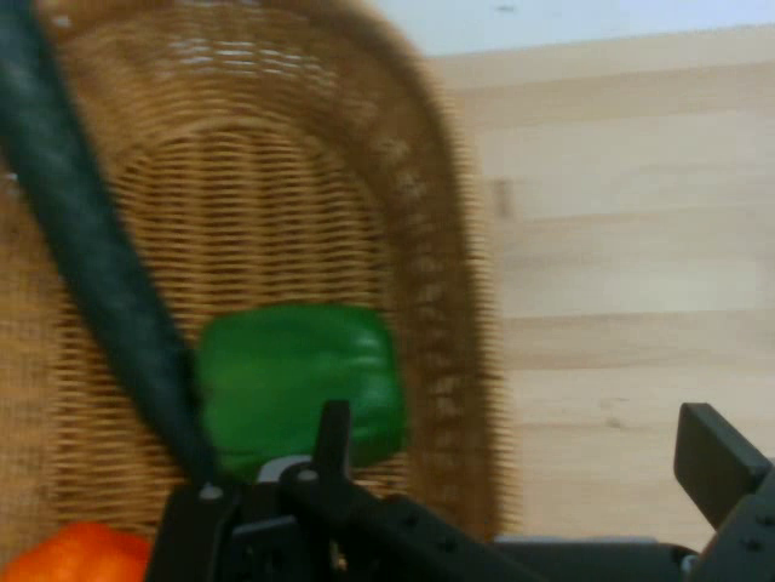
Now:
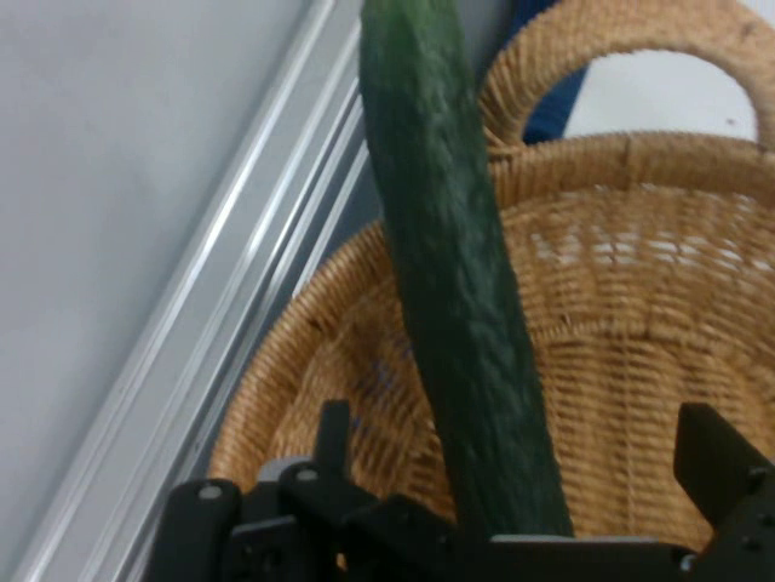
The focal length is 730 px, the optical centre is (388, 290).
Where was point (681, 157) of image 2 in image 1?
out of view
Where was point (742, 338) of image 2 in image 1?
[295, 117]
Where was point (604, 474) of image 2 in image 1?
[202, 232]
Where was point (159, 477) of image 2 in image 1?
out of view
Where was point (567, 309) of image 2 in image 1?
[164, 113]
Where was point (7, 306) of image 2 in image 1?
out of view
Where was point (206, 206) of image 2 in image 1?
out of view
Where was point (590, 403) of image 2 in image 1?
[190, 183]
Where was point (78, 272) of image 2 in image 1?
out of view
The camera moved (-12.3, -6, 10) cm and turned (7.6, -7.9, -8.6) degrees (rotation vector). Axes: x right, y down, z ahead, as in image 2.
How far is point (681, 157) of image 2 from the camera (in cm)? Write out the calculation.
Same point in image 1: out of view, so can't triangulate
Estimated depth ~ 26.1 cm
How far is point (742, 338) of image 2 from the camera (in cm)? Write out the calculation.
Same point in image 1: (295, 117)
Lens distortion: small
Without the rotation = (295, 117) rotated by (-7.6, 7.9, 8.6) degrees = (416, 213)
Parallax in x = 416 - 742 = -326 px
Pixels from centre = 416 - 388 = 28 px
Depth = (focal length * move right - pixels from centre * move ahead) / parallax = (730 * (-12.3) - 28 * 10) / (-326) = (-8979 - 280) / (-326) = -9259 / (-326) = 28.4 cm
